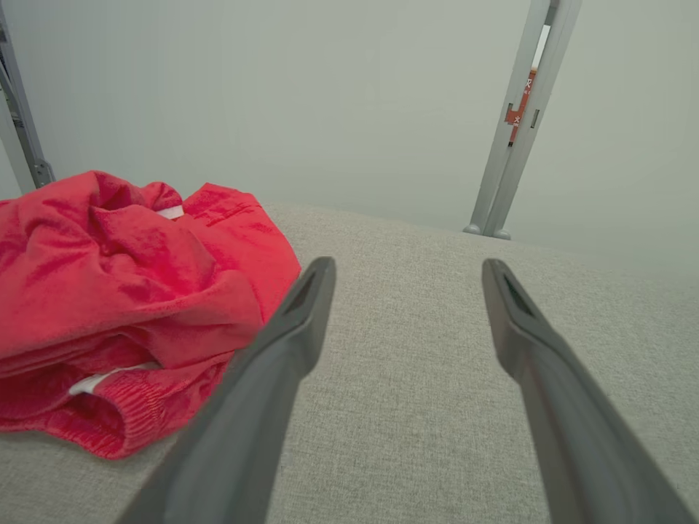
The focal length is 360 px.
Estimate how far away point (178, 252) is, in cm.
21.0
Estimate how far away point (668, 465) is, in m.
0.220
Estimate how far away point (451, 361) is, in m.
0.267
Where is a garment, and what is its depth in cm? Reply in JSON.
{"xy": [101, 297], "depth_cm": 15.7}
